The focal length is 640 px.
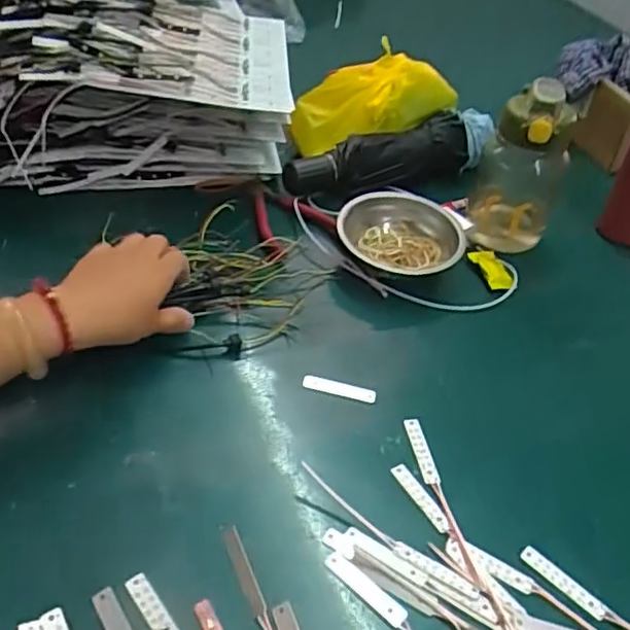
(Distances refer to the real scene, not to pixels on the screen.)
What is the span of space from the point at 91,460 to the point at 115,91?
0.36m

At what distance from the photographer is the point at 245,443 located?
47.7 centimetres

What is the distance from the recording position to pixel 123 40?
0.64 meters

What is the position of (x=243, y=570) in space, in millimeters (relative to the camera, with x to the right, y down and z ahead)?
(-45, 162, 406)

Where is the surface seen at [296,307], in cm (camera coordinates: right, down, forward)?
(-1.7, -0.7, 59.8)

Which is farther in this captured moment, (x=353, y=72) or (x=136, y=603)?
(x=353, y=72)

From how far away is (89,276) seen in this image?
1.586 feet

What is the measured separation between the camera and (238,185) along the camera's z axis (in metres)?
0.72

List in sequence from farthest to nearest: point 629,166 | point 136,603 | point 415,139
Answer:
1. point 415,139
2. point 629,166
3. point 136,603

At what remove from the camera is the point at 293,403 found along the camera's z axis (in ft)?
1.69

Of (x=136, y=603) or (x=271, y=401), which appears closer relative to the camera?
(x=136, y=603)

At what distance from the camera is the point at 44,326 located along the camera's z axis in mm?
433

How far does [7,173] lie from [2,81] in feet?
0.32

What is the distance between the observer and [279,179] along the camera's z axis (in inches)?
28.65

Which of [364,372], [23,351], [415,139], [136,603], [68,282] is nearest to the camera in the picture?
[136,603]

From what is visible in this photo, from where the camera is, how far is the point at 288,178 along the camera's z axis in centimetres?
71.8

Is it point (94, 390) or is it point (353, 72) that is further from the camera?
point (353, 72)

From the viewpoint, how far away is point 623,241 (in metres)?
0.71

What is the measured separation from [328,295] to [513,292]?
18.1 centimetres

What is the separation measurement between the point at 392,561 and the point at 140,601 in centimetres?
16.1

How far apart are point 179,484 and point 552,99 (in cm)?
46.4

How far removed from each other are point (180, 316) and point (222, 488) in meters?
0.16

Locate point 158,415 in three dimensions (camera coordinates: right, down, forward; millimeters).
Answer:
(-119, 76, 489)
